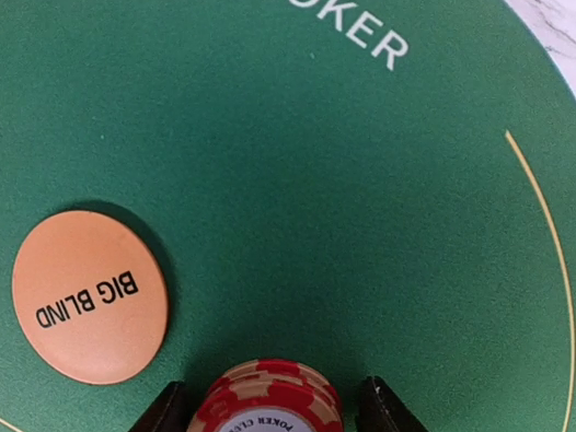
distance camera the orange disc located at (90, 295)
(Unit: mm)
approx. 90 mm
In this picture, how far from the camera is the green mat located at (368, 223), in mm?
approx. 96 mm
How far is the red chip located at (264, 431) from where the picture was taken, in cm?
approx. 8 cm
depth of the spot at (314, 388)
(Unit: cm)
approx. 9 cm
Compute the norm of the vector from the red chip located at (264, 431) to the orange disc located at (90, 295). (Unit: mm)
approx. 57 mm
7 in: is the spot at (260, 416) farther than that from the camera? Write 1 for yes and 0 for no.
0
